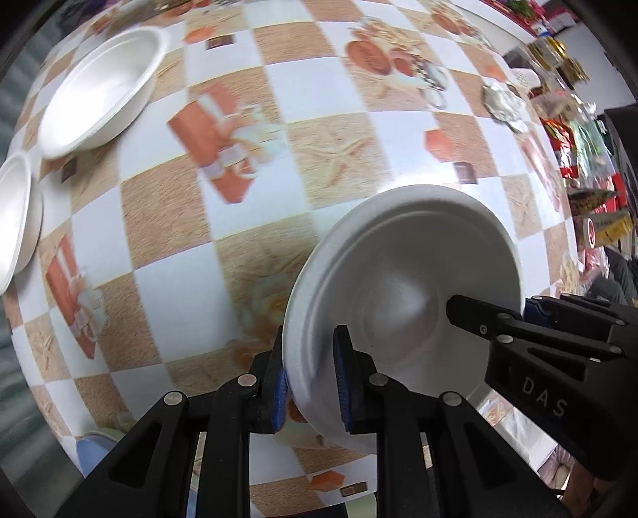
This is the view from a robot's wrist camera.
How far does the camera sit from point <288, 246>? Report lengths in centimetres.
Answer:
Somewhere near 16.5 cm.
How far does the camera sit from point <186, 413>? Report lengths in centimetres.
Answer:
Somewhere near 6.1 cm.
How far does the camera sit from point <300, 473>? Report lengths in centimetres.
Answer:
Somewhere near 16.7 cm.
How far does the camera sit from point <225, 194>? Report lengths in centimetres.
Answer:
Somewhere near 15.8 cm.
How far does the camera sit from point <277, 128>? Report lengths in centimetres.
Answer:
Somewhere near 16.1 cm.
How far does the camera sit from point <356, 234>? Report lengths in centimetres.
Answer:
Somewhere near 9.2 cm.
